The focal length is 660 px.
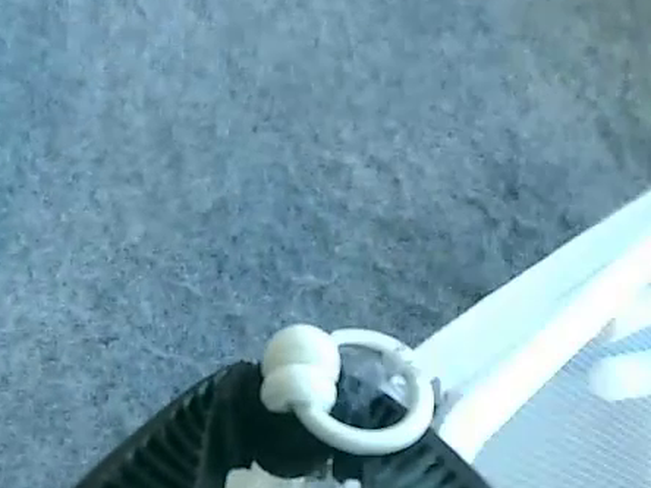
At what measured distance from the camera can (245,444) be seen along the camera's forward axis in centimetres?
11.4

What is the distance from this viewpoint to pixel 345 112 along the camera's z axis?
28.8 centimetres

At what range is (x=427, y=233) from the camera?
0.273 metres

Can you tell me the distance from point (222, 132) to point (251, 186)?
0.087 feet

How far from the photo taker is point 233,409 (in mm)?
113

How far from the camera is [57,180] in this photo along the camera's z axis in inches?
9.58

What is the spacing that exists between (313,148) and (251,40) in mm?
58

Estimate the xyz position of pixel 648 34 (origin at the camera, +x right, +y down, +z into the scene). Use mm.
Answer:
(175, -114, 362)

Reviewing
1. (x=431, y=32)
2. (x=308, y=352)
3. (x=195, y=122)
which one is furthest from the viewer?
(x=431, y=32)

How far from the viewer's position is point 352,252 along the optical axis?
0.856 ft

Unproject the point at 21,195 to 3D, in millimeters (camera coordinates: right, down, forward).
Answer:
(-109, -17, 238)

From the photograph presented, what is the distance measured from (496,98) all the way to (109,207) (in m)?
0.183

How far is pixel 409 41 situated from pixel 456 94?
0.112 ft

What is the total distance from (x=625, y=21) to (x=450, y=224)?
0.582 ft

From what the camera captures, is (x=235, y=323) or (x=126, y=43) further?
(x=126, y=43)

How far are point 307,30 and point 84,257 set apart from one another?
0.472ft

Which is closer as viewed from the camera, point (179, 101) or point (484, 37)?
point (179, 101)

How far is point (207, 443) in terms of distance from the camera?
103 millimetres

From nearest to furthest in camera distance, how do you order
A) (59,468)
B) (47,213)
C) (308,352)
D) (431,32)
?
(308,352) → (59,468) → (47,213) → (431,32)

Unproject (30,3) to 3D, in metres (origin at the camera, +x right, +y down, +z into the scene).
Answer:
(-0.119, -0.097, 0.271)

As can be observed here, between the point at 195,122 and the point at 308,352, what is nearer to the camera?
the point at 308,352

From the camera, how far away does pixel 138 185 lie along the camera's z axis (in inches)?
9.86

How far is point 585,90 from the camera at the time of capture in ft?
1.089
